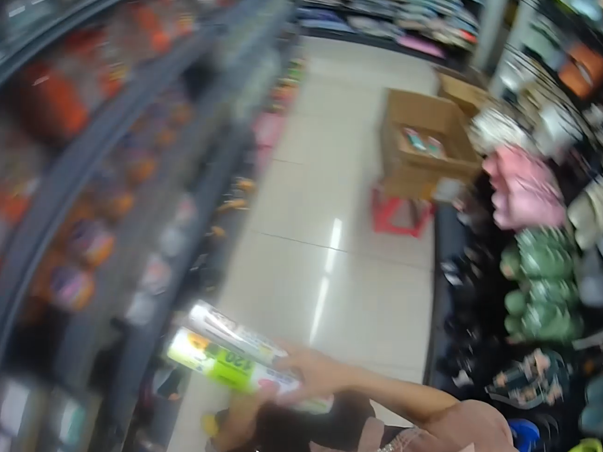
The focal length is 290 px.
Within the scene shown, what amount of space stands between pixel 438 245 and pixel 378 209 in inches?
17.01

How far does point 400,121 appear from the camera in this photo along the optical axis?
1.384 metres

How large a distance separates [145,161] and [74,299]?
441mm

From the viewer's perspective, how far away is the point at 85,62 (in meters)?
0.423

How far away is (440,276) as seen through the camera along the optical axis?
1.419 metres

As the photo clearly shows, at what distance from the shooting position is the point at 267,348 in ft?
1.403

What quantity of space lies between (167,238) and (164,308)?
0.904 ft

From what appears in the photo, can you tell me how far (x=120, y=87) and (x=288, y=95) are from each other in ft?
5.327

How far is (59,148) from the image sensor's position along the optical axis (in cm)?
40.4

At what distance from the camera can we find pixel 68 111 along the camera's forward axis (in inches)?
16.02

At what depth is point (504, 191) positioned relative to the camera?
41.17 inches

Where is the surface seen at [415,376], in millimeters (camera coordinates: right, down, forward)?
(609, 764, 1246)

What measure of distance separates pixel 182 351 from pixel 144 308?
0.604 m

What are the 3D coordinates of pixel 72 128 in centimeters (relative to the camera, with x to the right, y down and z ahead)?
(-46.8, -21.0, 42.9)

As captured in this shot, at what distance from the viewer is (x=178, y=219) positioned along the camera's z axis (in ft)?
3.252

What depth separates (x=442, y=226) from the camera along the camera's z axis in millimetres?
1615

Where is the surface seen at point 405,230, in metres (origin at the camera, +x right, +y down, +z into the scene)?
(0.631, 0.024, 1.655)

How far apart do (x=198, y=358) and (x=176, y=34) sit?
32.57 inches
